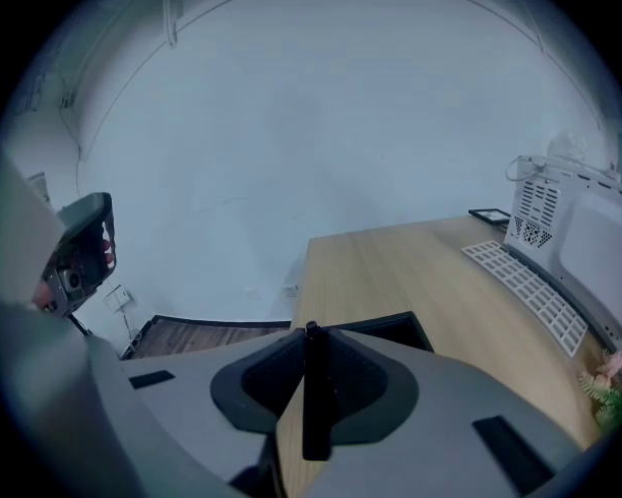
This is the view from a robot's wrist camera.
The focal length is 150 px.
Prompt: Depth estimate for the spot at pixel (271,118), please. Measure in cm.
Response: 52.4

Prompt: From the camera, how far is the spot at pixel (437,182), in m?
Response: 0.576

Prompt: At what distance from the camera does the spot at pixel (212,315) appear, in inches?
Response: 46.2

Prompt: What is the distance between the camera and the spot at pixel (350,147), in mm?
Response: 563

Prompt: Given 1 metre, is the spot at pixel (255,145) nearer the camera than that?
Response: yes

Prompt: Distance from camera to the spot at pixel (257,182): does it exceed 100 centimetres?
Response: no

